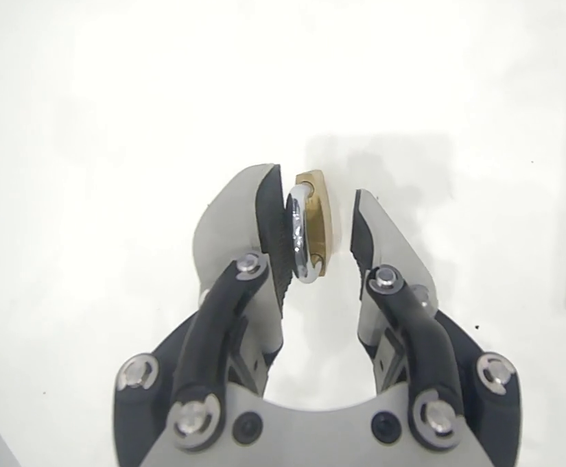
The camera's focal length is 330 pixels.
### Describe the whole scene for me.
A grey and black two-fingered gripper reaches in from the bottom of the view, with its jaws open. Between the jaws is a brass-coloured padlock with a shiny silver shackle. The surface behind it is plain white, with soft shadows and a few tiny dark specks.

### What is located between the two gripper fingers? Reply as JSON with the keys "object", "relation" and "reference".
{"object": "padlock", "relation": "between", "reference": "gripper fingers"}

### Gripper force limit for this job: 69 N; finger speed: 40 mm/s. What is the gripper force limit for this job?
69 N

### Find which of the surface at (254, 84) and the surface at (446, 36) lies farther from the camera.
The surface at (254, 84).

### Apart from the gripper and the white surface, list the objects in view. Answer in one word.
Padlock

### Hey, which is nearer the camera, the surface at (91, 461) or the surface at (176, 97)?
The surface at (176, 97).

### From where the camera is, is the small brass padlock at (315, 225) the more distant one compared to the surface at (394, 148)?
No.

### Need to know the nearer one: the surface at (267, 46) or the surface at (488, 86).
The surface at (488, 86).

